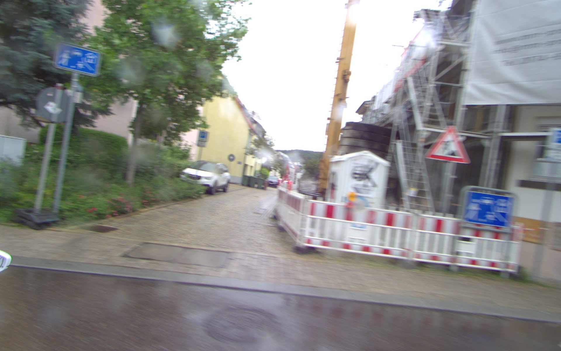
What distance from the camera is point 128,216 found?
6.98m

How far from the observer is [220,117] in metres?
30.4

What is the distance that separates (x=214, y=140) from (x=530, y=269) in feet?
91.4

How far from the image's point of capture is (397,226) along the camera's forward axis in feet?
18.7

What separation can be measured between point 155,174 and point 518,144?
12029 mm

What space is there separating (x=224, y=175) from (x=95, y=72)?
10.6 m

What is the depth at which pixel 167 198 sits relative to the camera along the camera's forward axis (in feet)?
30.9

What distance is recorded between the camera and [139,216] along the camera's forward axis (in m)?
7.25

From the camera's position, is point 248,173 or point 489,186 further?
point 248,173

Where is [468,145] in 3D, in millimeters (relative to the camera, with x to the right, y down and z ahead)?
(5661, -1107, 8742)

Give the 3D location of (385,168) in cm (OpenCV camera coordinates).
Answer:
(245, -33, 681)

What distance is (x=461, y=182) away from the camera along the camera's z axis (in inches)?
346

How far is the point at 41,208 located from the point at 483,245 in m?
9.58

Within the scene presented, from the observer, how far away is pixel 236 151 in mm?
30357

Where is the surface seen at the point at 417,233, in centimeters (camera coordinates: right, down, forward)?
(426, 151, 905)

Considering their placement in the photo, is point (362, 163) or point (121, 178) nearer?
point (362, 163)

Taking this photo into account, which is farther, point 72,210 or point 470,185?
point 470,185

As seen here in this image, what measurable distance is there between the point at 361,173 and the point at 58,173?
22.4 ft

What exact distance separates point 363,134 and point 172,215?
6.76 metres

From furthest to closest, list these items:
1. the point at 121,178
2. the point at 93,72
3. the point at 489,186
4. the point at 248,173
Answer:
the point at 248,173 > the point at 121,178 > the point at 489,186 > the point at 93,72

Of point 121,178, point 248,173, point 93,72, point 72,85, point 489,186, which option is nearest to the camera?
point 93,72

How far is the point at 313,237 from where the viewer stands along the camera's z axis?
7480 mm

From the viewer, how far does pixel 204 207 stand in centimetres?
1015
